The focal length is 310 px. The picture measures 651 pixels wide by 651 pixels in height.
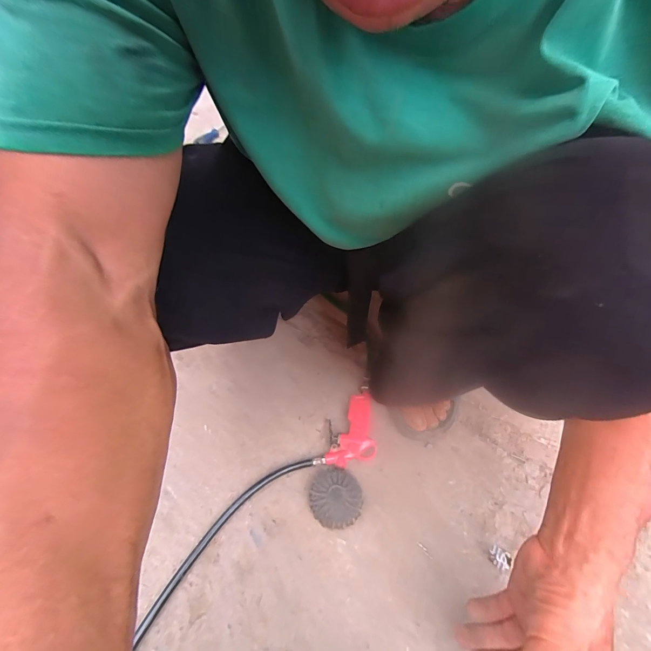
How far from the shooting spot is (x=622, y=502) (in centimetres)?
25.4

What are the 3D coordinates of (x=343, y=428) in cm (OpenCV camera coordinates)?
(2.9, 16.9, 51.5)

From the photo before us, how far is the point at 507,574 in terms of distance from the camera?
0.394 m

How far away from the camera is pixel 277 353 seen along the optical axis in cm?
61.7

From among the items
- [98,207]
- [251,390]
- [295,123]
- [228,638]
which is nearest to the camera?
[98,207]

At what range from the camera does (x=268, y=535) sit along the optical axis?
425 millimetres

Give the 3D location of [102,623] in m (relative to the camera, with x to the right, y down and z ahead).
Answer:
(-0.073, 0.097, 0.103)

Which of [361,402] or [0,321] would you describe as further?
[361,402]

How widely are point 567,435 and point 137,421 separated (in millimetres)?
379

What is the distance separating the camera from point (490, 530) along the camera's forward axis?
43.1 centimetres

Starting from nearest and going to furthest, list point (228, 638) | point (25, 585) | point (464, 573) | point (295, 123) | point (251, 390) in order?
point (25, 585) < point (295, 123) < point (228, 638) < point (464, 573) < point (251, 390)

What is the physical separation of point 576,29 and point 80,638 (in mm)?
300

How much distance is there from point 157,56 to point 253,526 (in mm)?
494

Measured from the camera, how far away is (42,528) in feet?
0.342

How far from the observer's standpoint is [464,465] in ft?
1.578

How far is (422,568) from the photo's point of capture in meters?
0.403

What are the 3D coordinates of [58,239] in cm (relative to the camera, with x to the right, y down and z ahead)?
(-12.6, -4.1, 14.9)

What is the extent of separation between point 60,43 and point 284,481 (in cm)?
48.5

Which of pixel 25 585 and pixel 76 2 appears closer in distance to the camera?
pixel 25 585

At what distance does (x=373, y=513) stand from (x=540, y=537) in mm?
211

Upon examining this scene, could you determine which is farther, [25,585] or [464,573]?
[464,573]

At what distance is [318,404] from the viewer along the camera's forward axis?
1.802 feet

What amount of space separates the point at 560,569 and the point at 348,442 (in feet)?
0.896
